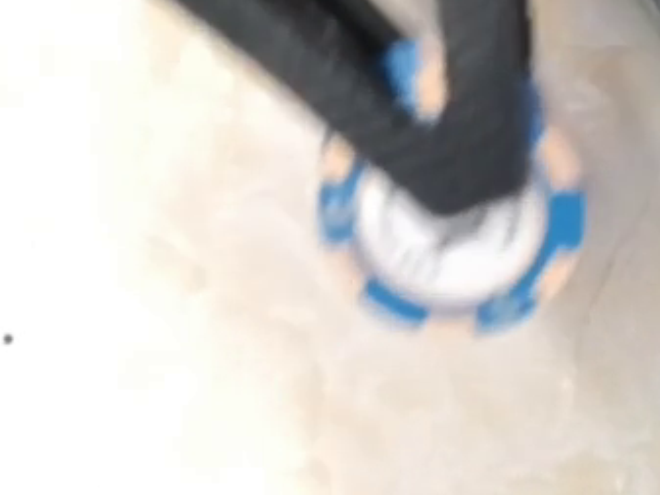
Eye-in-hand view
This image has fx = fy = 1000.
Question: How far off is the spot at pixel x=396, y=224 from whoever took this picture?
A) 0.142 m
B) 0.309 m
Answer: A)

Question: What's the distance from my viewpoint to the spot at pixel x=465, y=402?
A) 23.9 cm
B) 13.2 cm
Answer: A)

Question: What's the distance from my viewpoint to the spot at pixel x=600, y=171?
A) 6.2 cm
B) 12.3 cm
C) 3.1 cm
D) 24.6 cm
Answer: D)

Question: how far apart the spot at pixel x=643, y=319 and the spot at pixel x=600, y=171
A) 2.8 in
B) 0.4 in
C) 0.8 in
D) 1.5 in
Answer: D)

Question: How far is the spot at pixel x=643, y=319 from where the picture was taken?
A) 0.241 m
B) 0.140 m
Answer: A)

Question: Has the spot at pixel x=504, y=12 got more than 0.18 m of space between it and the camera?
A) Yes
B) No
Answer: B)

